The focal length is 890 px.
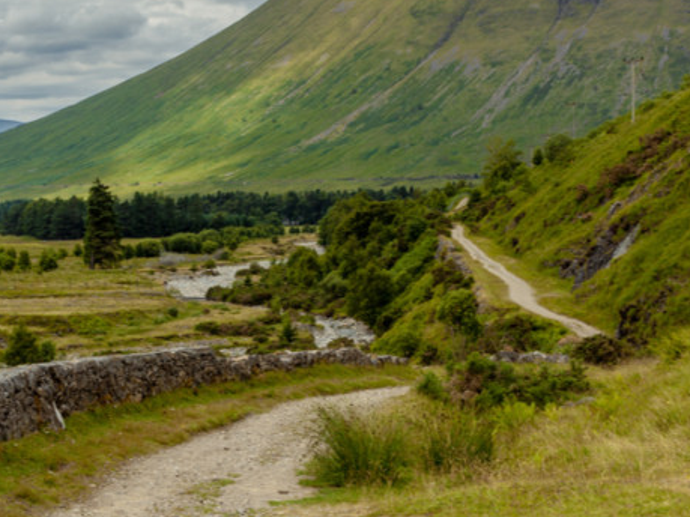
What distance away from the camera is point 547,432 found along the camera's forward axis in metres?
20.5

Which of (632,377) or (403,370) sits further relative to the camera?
(403,370)

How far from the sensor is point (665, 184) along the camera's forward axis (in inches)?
2395

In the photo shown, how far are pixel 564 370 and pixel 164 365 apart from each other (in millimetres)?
13816

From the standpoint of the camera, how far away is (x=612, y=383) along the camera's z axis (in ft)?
82.3

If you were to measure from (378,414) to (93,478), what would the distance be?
26.3ft

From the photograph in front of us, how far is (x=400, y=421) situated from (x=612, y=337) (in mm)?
27120

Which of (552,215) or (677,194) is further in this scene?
(552,215)

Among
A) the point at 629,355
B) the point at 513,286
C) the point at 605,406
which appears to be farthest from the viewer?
the point at 513,286

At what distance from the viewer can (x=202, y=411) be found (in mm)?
31197

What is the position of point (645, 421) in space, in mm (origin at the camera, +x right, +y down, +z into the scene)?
(5841, 3160, 18241)

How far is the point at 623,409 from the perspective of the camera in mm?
20828

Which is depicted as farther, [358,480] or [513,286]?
[513,286]

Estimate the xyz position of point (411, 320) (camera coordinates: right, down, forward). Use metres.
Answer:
(5.48, 5.21, 76.73)

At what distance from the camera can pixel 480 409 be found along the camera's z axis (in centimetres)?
2534

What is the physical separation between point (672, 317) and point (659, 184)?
19.2 m

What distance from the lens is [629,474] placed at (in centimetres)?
1426

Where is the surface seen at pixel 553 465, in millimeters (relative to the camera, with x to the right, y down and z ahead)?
(3707, 3679, 16631)

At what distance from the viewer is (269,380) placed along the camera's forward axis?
131ft

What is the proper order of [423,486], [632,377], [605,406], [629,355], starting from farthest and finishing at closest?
[629,355] → [632,377] → [605,406] → [423,486]

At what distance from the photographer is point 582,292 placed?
60859 millimetres

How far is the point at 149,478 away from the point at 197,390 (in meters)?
13.4

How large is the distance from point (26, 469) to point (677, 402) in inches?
541
